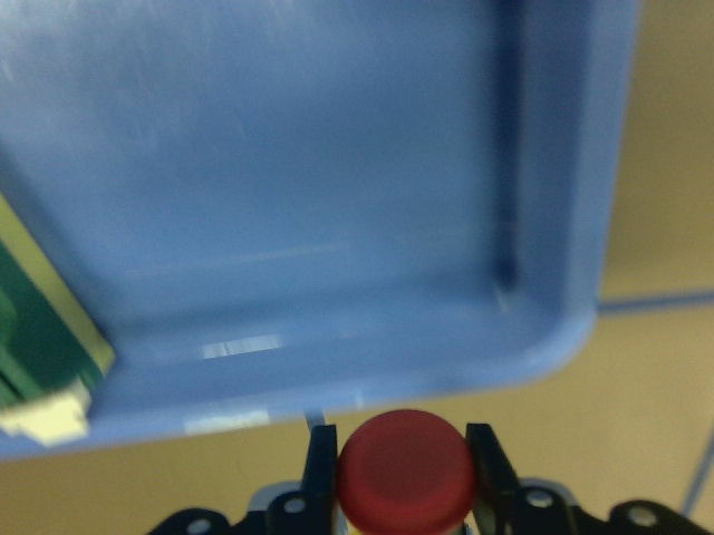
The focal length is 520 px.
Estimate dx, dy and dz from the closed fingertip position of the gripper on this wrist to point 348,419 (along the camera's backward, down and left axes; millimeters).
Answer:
(-141, 30, 19)

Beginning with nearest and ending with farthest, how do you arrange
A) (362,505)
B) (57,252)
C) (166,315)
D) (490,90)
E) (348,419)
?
(362,505) < (490,90) < (57,252) < (166,315) < (348,419)

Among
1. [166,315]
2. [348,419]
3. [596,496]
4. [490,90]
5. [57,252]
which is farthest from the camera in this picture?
[596,496]

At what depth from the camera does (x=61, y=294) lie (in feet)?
0.75

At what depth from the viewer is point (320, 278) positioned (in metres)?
0.24

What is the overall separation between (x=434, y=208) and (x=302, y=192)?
0.189ft

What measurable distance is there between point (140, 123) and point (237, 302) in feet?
0.30

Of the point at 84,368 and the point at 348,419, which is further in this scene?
the point at 348,419

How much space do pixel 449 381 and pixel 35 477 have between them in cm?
26.5

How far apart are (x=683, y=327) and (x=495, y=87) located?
0.17 m

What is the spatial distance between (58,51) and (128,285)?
0.10m

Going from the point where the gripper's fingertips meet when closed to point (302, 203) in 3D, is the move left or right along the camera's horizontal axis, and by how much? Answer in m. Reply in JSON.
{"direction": "left", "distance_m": 0.037}

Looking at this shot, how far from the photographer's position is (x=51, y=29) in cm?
18.2

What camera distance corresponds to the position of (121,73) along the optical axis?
7.51 inches

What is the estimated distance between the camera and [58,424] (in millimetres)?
223

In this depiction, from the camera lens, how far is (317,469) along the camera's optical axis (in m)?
0.13

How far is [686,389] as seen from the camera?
30.2cm

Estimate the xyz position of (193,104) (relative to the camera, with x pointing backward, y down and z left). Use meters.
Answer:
(-0.198, -0.063, 0.064)

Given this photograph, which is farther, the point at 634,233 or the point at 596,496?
the point at 596,496

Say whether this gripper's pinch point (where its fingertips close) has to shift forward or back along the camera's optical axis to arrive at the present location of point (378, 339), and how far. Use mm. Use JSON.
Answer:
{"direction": "forward", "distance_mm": 89}

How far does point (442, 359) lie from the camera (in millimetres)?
237

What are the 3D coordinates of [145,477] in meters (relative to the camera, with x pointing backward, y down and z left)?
(-0.321, 0.129, 0.133)

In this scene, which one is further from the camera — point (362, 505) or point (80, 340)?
point (80, 340)

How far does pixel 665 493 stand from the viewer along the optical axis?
1.183 feet

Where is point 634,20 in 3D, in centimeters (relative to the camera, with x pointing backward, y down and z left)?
(-16.4, -7.9, -8.7)

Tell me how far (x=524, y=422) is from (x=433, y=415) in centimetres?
19.0

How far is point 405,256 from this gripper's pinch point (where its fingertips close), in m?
0.10
